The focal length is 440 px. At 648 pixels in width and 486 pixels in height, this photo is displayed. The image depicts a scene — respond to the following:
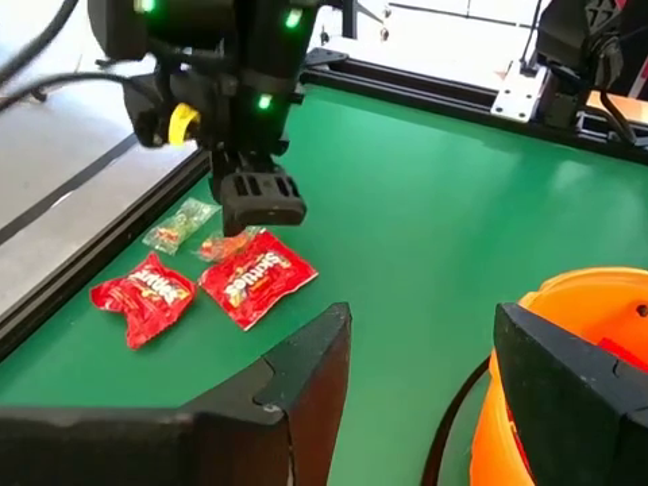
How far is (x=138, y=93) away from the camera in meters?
0.299

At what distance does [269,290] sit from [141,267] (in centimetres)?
12.0

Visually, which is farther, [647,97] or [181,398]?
[647,97]

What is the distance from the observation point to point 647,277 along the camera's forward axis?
22.7cm

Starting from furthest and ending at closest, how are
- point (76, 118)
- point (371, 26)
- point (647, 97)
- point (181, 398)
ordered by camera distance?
point (371, 26)
point (76, 118)
point (647, 97)
point (181, 398)

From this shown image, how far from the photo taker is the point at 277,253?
41.7cm

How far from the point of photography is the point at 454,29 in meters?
2.778

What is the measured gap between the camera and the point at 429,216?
1.488 feet

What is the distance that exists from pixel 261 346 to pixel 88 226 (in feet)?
5.227

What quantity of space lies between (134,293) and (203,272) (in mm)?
60

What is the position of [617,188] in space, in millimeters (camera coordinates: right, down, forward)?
(338, -63, 470)

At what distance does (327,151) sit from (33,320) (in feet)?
1.105

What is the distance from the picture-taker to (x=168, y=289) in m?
0.384

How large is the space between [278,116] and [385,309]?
0.594 ft

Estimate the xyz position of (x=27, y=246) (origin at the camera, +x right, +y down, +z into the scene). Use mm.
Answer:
(-1048, 12, 1657)

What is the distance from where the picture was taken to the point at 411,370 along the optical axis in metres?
0.337

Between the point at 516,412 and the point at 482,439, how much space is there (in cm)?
16.1

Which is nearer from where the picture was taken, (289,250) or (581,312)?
(581,312)

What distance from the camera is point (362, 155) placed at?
0.528 metres

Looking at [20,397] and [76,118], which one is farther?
[76,118]

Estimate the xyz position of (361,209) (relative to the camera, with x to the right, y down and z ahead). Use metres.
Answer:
(0.040, -0.035, 0.464)

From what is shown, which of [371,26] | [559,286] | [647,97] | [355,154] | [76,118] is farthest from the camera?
[371,26]

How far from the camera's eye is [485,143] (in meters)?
0.537
